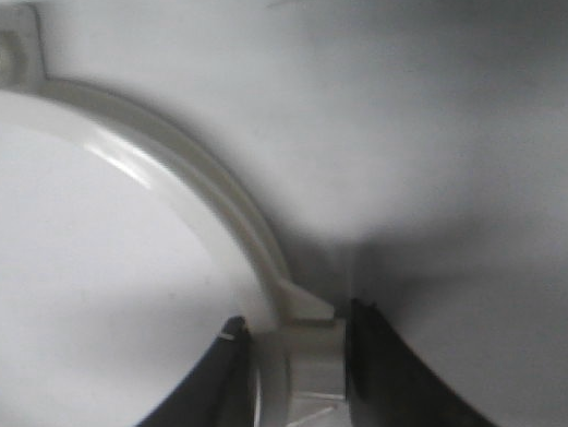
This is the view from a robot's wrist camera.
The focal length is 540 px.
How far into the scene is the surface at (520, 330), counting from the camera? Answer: 12.2 cm
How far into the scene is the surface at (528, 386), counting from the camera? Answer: 12.6 cm
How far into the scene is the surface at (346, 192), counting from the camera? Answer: 12.0 cm
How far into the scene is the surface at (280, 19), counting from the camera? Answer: 11.2 cm
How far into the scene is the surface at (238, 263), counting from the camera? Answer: 10.7 cm
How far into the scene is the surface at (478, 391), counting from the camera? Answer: 12.8 cm
